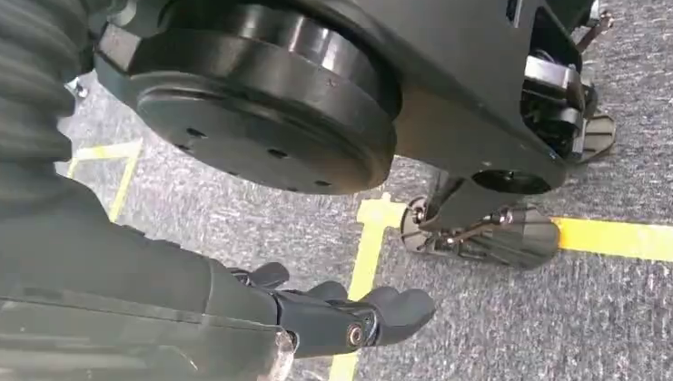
(1) Locate the grey carpet and estimate the distance from the camera (cm).
Solution: column 637, row 330, 36.2 cm
(2) Is the surface at column 662, row 345 more than 20 cm from where the picture was taken? (Y/N)
Solution: Y.
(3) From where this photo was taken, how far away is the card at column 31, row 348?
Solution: Can't see any card.
